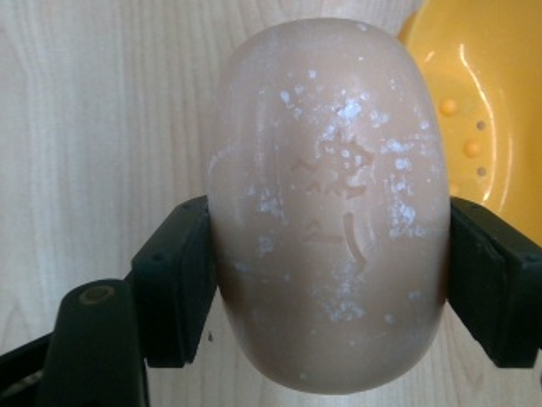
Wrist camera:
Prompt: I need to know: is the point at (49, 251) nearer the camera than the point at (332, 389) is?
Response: no

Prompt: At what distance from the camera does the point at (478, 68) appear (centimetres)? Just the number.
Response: 16.1

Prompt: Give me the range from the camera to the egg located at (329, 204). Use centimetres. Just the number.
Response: 7.2

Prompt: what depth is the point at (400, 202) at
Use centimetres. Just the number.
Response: 7.3

